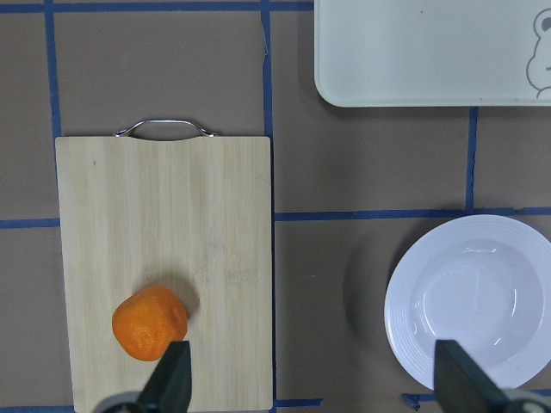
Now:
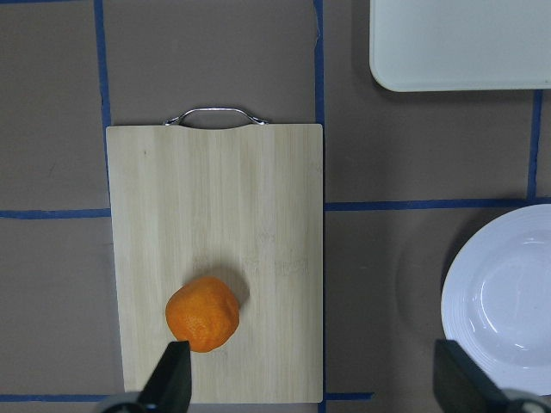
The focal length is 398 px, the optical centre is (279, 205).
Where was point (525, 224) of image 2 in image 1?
[462, 234]
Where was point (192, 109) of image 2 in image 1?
[142, 121]
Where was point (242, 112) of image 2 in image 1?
[191, 124]
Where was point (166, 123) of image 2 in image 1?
[116, 134]
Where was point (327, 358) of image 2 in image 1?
[277, 365]
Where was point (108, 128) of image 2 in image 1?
[57, 139]
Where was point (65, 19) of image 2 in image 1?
[15, 30]
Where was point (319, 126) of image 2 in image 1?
[267, 138]
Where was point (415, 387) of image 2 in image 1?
[363, 392]
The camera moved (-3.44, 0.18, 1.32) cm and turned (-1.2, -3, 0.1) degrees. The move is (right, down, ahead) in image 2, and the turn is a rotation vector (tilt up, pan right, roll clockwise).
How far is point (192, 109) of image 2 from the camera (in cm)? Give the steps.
Match in image 1: (142, 121)
Lens distortion: small
Corrected for the turn = (142, 121) rotated by (1.2, 3, -0.1) degrees = (164, 114)
Shift in x = 164 - 192 = -28 px
Pixels from centre = 164 - 279 = -115 px
Depth = (focal length * move right - pixels from centre * move ahead) / shift = (398 * (-3.44) - (-115) * 1.32) / (-28) = (-1369.12 - (-151.8)) / (-28) = -1217.32 / (-28) = 43.5 cm
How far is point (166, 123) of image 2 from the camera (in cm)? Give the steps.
Match in image 1: (116, 134)
Lens distortion: small
Corrected for the turn = (116, 134) rotated by (1.2, 3, -0.1) degrees = (139, 127)
Shift in x = 139 - 166 = -27 px
Pixels from centre = 139 - 279 = -140 px
Depth = (focal length * move right - pixels from centre * move ahead) / shift = (398 * (-3.44) - (-140) * 1.32) / (-27) = (-1369.12 - (-184.8)) / (-27) = -1184.32 / (-27) = 43.9 cm
